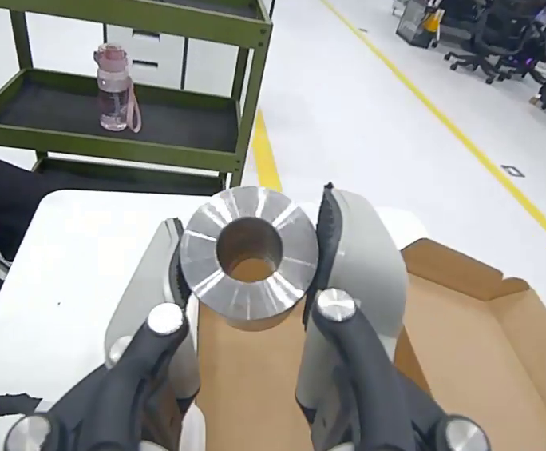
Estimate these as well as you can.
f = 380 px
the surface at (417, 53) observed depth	3.53m
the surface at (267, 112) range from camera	2.11m
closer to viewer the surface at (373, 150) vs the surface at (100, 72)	the surface at (100, 72)
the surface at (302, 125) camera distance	2.05m
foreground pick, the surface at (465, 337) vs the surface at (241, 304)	the surface at (241, 304)
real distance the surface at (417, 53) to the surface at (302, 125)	2.20m
